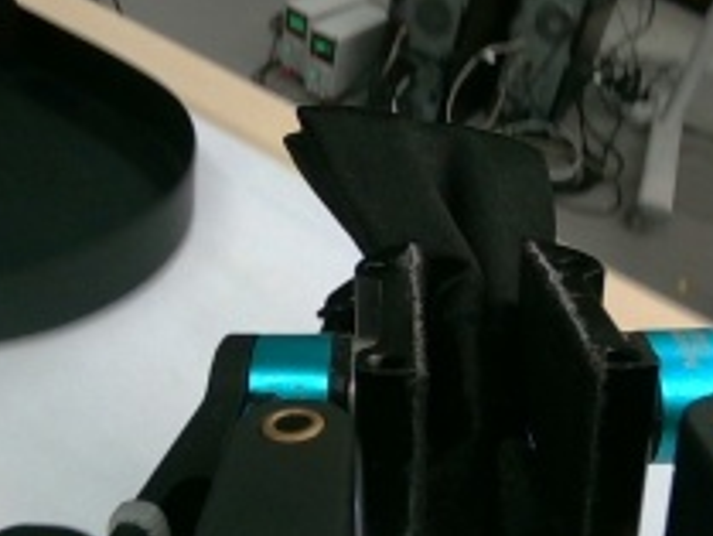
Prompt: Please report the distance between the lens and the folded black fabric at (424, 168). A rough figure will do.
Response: Approximately 5 inches.

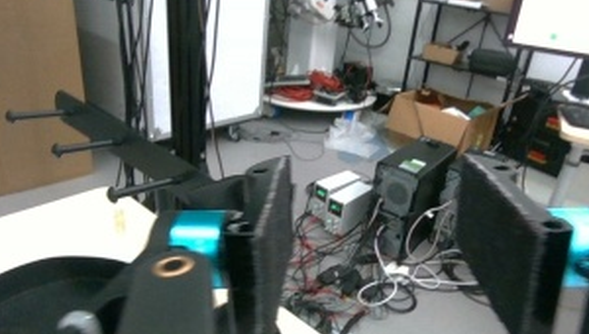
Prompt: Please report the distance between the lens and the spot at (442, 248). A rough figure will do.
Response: Approximately 63 inches.

